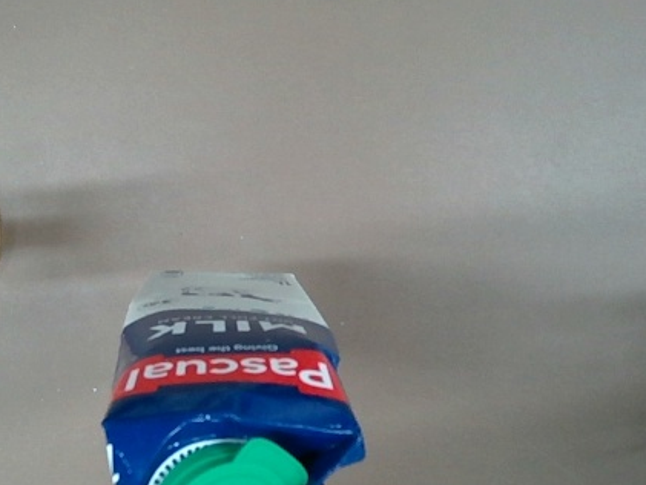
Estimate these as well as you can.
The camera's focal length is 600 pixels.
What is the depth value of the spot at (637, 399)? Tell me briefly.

Along the camera's viewing axis, the spot at (637, 399) is 53.4 centimetres out.

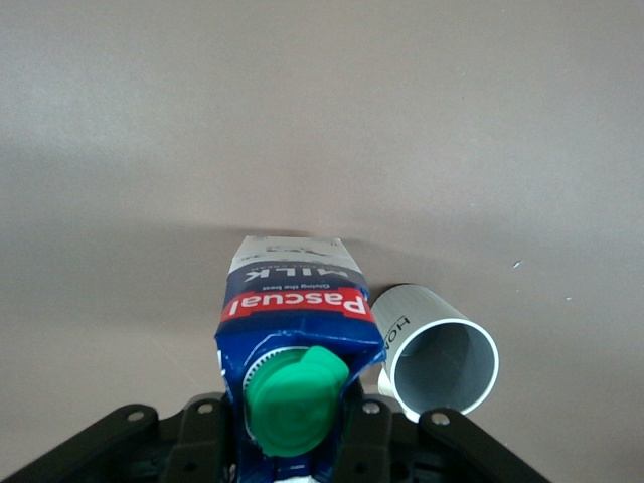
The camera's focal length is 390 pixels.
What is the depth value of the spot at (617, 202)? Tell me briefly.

Along the camera's viewing axis, the spot at (617, 202) is 37.7 centimetres out.

